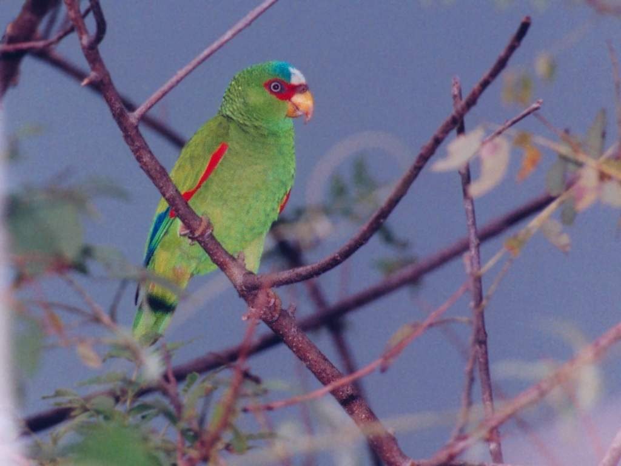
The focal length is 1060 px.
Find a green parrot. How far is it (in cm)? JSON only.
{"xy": [227, 185], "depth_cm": 79.4}
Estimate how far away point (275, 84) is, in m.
0.860
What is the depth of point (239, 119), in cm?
84.7
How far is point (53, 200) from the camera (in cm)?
44.7
